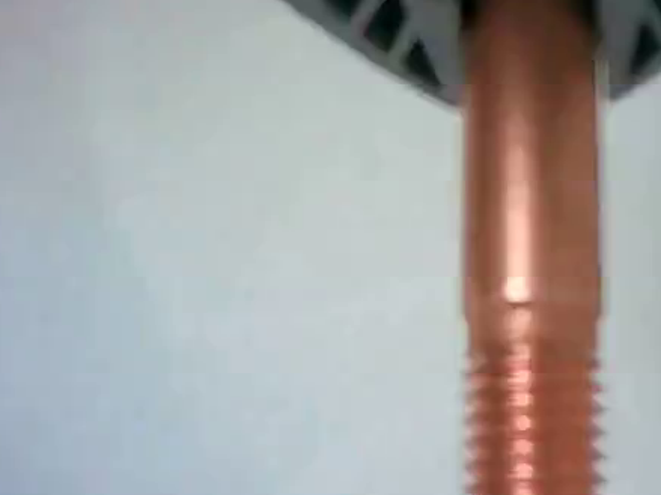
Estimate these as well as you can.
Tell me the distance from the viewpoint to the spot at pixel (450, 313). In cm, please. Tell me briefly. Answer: Roughly 20.1cm from the viewpoint.
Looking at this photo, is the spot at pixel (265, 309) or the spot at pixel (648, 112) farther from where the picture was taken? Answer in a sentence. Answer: The spot at pixel (265, 309), it's more distant.
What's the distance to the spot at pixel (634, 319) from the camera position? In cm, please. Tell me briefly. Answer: Somewhere near 19.6cm.
